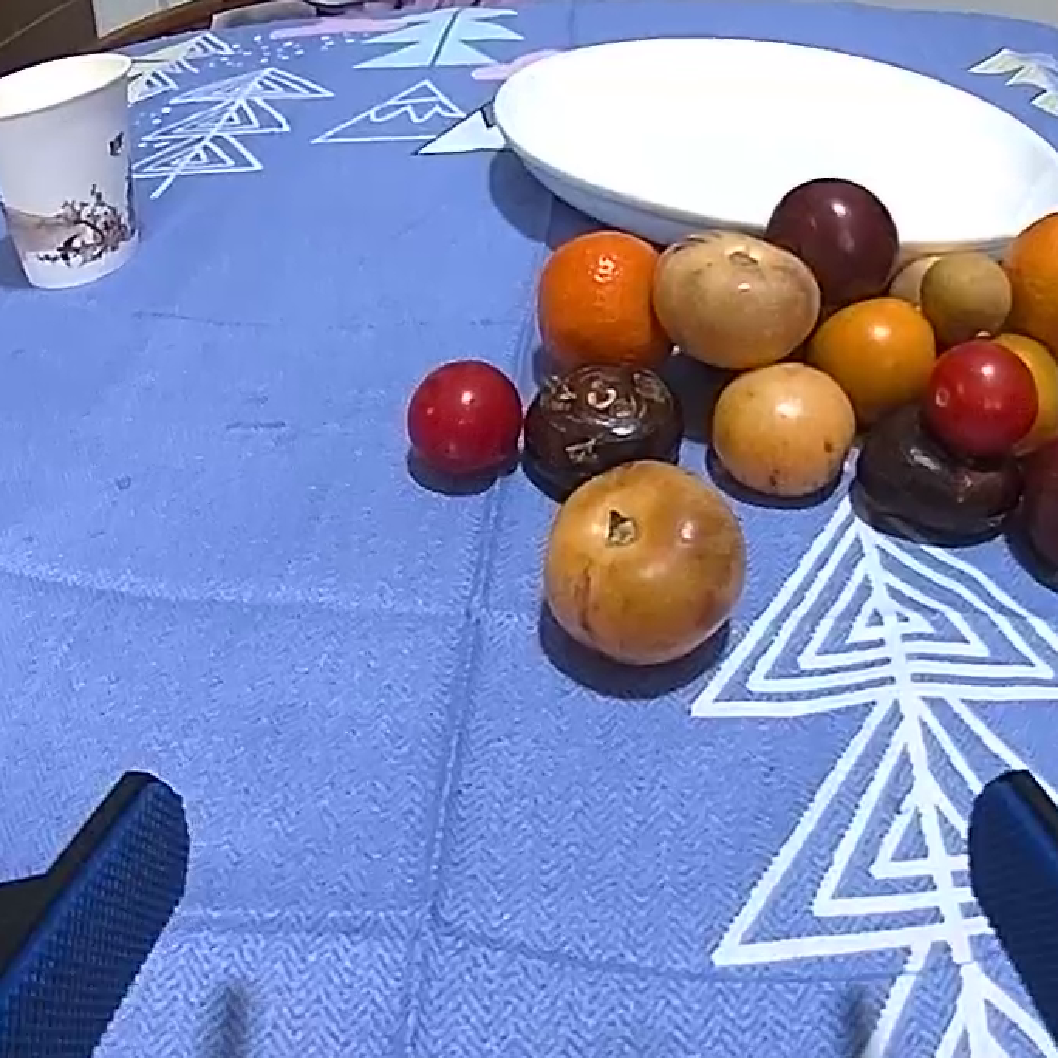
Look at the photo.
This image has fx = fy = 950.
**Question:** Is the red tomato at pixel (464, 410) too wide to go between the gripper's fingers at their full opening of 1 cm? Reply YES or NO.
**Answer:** YES

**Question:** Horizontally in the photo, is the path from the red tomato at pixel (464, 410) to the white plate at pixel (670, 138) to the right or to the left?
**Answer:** right

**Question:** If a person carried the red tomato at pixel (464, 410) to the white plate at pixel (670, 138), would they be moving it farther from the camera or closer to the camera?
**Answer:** farther

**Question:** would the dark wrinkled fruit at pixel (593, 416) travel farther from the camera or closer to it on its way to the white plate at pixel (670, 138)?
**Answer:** farther

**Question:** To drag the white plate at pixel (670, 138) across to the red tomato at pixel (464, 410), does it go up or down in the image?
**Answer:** down

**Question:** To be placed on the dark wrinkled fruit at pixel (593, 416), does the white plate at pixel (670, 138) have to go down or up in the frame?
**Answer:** down

